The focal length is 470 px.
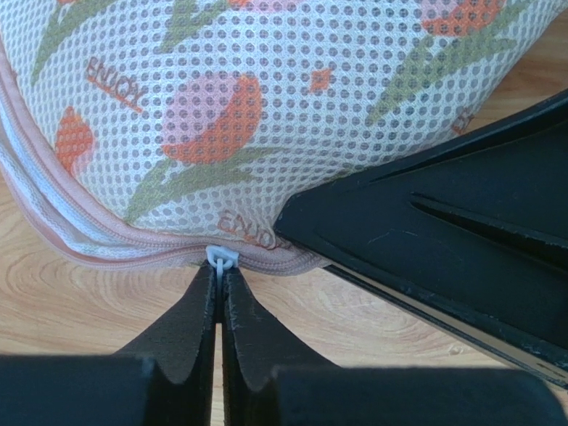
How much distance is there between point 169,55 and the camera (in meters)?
0.113

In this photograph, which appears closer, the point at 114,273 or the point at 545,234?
the point at 545,234

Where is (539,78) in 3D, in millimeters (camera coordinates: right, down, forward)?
(101, -54, 203)

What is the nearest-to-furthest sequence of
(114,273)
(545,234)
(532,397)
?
(532,397) < (545,234) < (114,273)

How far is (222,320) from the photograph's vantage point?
109mm

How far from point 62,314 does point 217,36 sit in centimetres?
15.6

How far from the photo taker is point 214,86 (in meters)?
0.116

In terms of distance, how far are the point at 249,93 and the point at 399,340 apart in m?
0.148

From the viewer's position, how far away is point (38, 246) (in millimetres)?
199

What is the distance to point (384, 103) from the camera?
0.124 m

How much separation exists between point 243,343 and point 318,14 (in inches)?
3.15

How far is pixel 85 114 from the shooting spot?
118mm

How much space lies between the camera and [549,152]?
122 millimetres

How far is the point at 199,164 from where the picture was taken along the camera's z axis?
0.121m

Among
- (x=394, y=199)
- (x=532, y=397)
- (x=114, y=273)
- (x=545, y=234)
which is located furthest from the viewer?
(x=114, y=273)

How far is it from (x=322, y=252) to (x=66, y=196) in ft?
0.237

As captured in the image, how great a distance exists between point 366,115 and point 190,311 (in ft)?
0.219

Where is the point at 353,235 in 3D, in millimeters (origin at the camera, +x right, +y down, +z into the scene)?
(18, 6, 130)

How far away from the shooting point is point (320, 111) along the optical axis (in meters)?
0.123

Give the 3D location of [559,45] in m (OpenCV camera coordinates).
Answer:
(0.108, -0.067, 0.201)

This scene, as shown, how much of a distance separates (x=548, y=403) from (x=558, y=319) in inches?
3.26

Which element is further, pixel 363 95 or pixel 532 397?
pixel 363 95

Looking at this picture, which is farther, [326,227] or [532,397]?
[326,227]
